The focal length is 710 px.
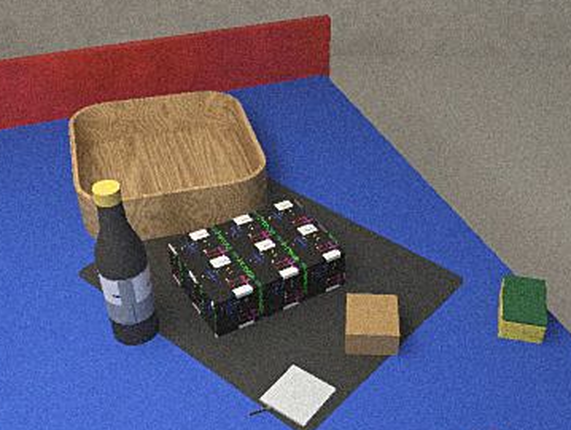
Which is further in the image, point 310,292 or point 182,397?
point 310,292

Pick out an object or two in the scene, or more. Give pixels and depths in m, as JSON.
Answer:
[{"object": "box", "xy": [371, 324], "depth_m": 0.916}, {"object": "bottle", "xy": [123, 269], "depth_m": 0.873}, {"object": "sponge", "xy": [522, 309], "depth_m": 0.932}, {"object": "tile", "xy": [298, 395], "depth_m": 0.871}]

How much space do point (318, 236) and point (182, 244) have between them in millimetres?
193

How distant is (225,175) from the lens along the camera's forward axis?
4.134ft

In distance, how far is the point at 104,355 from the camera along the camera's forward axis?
93.9 cm

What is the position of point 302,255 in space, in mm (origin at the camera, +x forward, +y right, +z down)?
(992, 25, 57)

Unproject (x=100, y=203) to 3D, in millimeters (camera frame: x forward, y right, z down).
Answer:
(832, -207, -13)

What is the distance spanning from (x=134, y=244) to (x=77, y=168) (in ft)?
1.069

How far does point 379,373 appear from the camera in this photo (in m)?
0.901

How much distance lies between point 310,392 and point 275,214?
0.978 feet

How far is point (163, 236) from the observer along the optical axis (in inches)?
44.57

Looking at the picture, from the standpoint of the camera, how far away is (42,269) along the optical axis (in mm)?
1077

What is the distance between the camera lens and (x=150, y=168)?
50.50 inches

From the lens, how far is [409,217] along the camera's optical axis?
1.163 m

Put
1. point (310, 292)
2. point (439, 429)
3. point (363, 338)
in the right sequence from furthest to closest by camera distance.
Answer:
1. point (310, 292)
2. point (363, 338)
3. point (439, 429)

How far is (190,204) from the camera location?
1110 millimetres

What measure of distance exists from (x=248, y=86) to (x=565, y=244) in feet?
4.117
